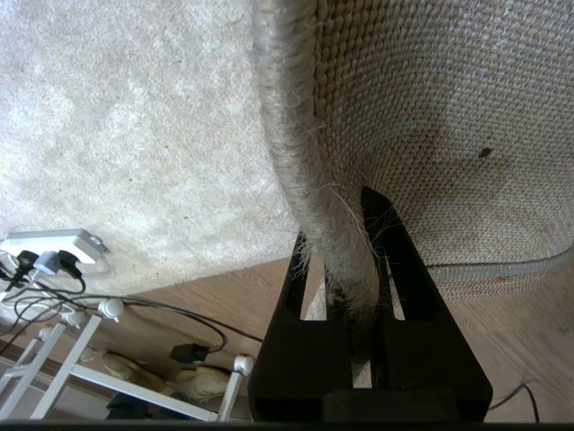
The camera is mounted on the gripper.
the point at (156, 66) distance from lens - 35.2 cm
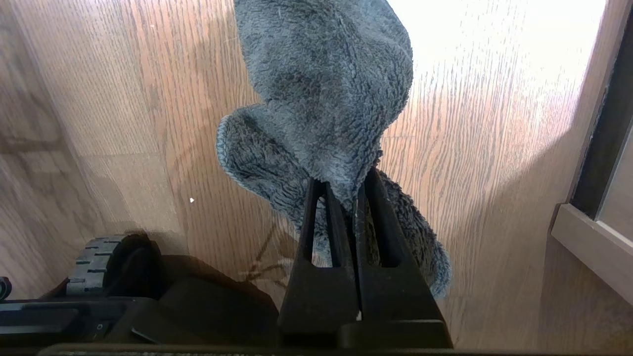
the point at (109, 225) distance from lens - 54.1 cm
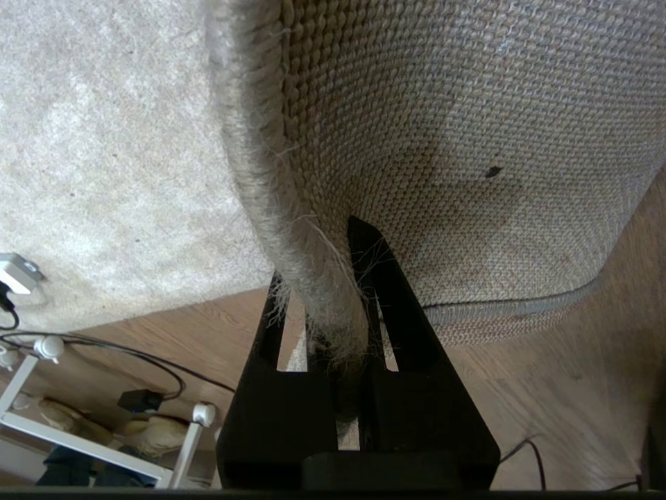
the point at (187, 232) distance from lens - 47.9 cm
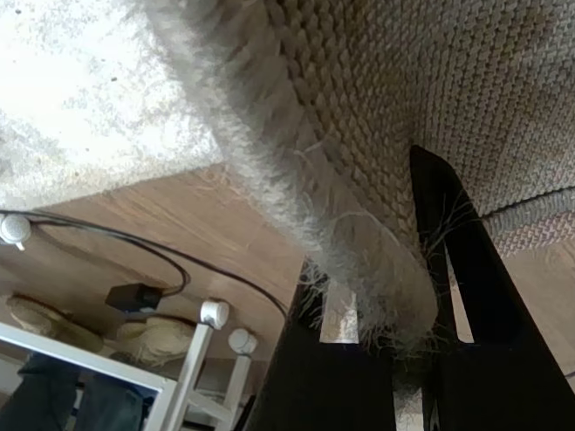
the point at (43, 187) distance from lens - 76.1 cm
